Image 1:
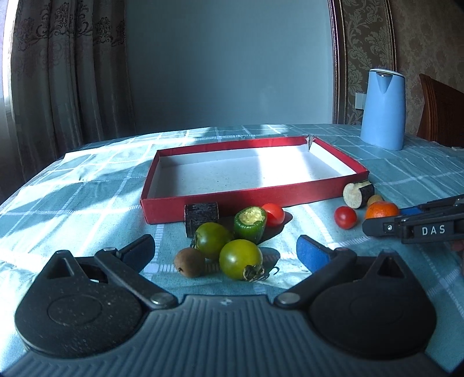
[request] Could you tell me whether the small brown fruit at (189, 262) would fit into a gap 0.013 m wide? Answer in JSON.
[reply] {"answer": false}
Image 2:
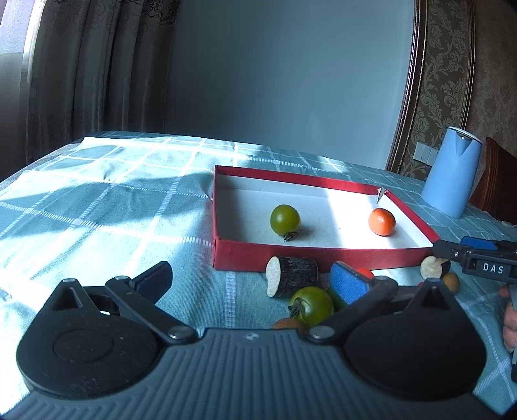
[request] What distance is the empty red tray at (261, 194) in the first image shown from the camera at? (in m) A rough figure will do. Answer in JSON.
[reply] {"answer_m": 0.25}
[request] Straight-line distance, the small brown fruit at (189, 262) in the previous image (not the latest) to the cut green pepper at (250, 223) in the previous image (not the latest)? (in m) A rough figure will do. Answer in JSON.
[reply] {"answer_m": 0.07}
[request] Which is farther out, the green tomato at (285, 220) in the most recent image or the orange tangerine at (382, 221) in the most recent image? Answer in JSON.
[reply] {"answer": "orange tangerine"}
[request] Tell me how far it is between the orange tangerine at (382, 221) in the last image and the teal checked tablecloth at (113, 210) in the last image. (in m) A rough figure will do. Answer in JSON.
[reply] {"answer_m": 0.36}
